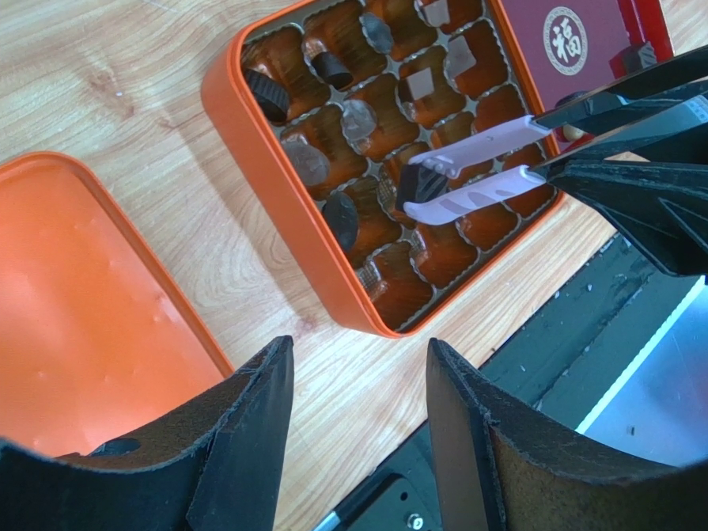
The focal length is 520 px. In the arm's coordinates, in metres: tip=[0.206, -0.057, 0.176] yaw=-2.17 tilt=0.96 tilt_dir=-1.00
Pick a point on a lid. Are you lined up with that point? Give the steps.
Lid: at (29, 339)
Where the gripper would land if lowered straight down: (217, 316)
Offset right in the picture: about -0.094 m
Offset up in the picture: about -0.008 m
Picture right, in the arm's axes = (cos(yaw), sin(yaw)) = (cos(-2.17), sin(-2.17)) = (-0.564, -0.826)
Picture up, in the arm's axes = (-sin(yaw), cos(yaw)) = (0.826, -0.564)
Move = offset right * picture right + offset up * picture up = -0.094 * (-0.564, -0.826) + (-0.008) * (0.826, -0.564) = (0.046, 0.082) m
New position = tip + move = (0.206, -0.057) + (0.046, 0.082) = (0.252, 0.025) m
Distance to move = sqrt(0.046^2 + 0.082^2) = 0.094 m
Lined up (within 0.02 m)? 0.094 >= 0.02, so no
